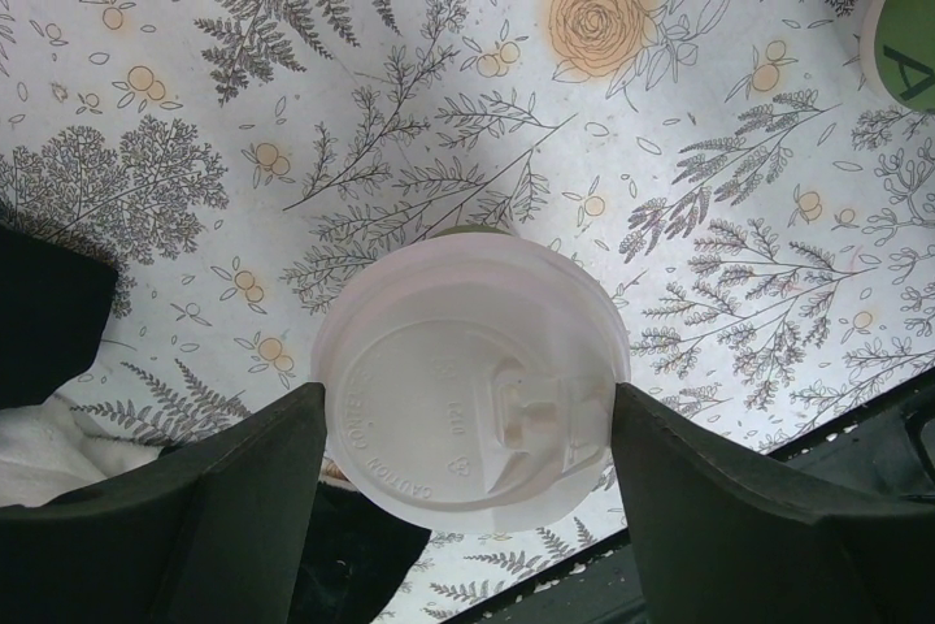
[INFO] distance from camera to the black cloth at (20, 295): 9.2 inches
[INFO] the lid at (470, 351) width across: 2.9 inches
